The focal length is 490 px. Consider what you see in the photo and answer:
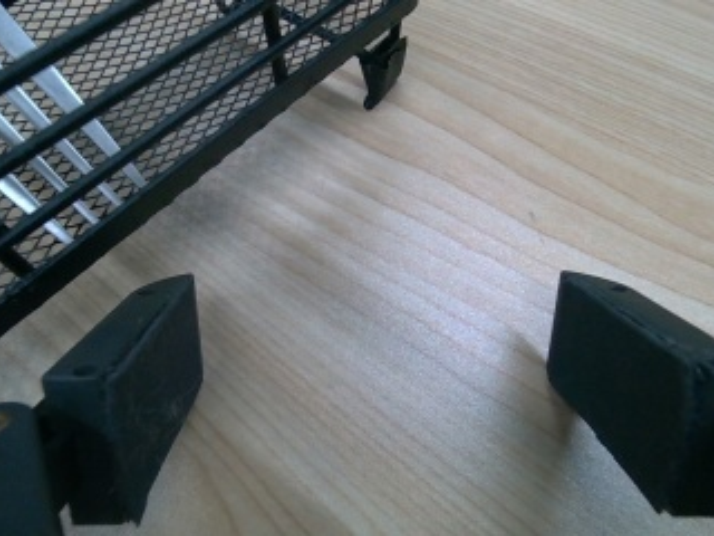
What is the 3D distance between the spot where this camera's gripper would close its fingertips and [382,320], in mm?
6

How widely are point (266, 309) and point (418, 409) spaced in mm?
41

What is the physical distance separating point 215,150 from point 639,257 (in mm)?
107

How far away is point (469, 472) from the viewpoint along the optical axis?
0.10m

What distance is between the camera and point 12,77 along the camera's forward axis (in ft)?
0.20

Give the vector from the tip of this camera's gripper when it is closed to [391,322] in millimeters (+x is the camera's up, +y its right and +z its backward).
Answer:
(-6, 4, -2)

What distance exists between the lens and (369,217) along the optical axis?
0.420ft

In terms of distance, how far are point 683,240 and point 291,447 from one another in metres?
0.11

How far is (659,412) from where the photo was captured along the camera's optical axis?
0.07 metres

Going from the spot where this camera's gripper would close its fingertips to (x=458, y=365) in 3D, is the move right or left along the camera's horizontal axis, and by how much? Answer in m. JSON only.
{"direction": "right", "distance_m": 0.019}

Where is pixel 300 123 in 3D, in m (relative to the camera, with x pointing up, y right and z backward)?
(0.043, -0.017, -0.143)

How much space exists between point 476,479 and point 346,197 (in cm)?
7.4

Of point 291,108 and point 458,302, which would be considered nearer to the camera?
point 458,302

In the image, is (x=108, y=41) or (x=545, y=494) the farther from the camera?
(x=108, y=41)

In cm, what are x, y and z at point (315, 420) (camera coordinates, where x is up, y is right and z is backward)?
(-3.2, -0.9, -10.3)

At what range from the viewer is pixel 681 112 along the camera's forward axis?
0.15 metres

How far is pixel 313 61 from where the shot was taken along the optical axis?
107 mm

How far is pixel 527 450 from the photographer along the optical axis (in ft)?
0.34

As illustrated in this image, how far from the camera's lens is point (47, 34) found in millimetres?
153

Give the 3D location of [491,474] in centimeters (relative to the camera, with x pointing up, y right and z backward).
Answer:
(-4.2, 2.7, -9.9)

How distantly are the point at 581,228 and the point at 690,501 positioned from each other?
7.8 cm

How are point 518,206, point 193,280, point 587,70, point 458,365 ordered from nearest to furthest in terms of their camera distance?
point 193,280 → point 458,365 → point 518,206 → point 587,70

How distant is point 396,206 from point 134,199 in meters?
0.07

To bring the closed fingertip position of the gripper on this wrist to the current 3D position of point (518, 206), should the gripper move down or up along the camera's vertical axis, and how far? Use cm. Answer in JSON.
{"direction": "up", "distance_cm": 2.3}

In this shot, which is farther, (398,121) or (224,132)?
(398,121)

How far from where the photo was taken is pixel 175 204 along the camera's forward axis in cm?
12.7

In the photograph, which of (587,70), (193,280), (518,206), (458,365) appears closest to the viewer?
(193,280)
